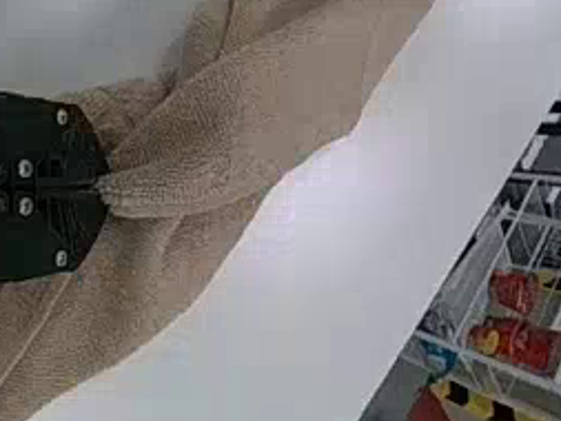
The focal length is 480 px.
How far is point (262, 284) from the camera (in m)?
0.32
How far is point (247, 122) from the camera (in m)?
0.24
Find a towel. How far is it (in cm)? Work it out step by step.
Position in the image: (298, 34)
Edge pixels: (70, 93), (234, 242)
Apparent size = sqrt((234 - 70)**2 + (242 - 93)**2) = 222 px
True size ~ 11.5 cm
Distance from the camera = focal length * true size / apparent size = 480 * 11.5 / 222 = 24.9 cm
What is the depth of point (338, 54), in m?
0.29
